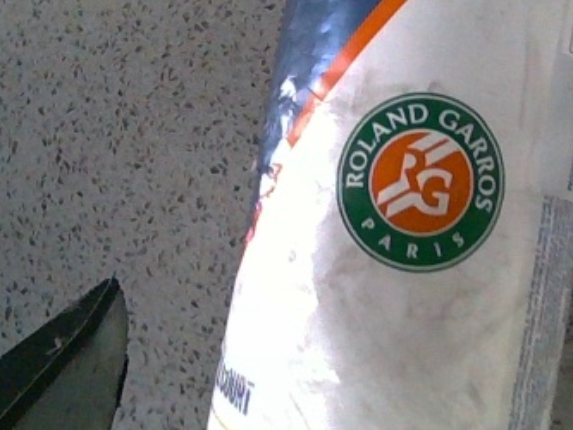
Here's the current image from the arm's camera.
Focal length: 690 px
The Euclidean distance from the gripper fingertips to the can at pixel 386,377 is 1.5 cm.
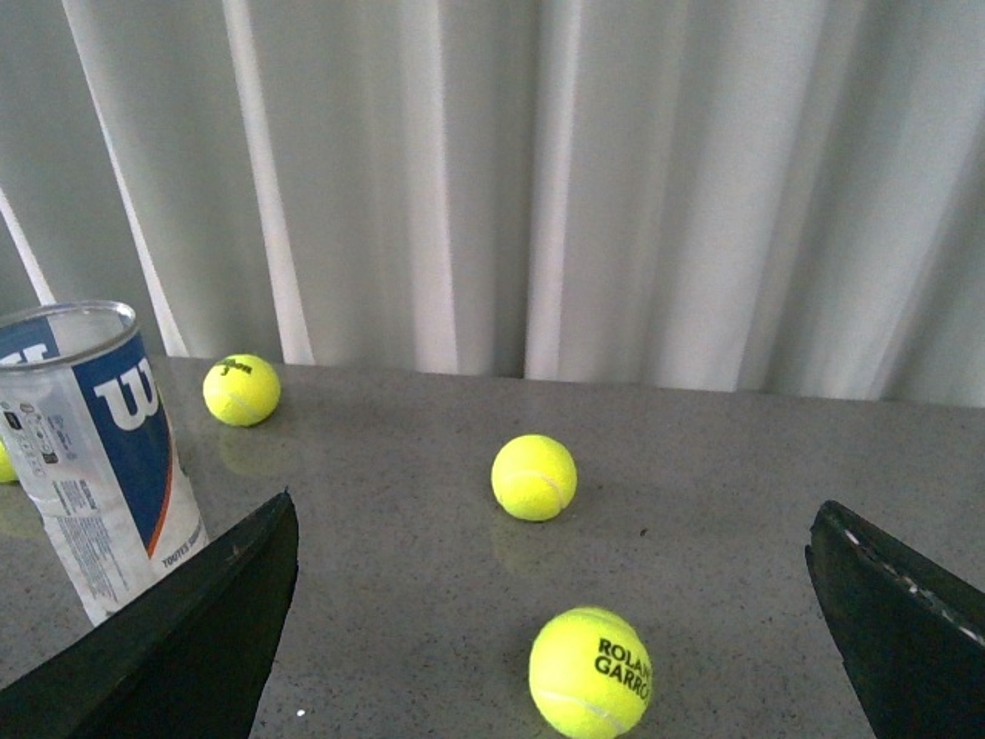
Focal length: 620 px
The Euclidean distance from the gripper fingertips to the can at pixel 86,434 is 27.4 cm.
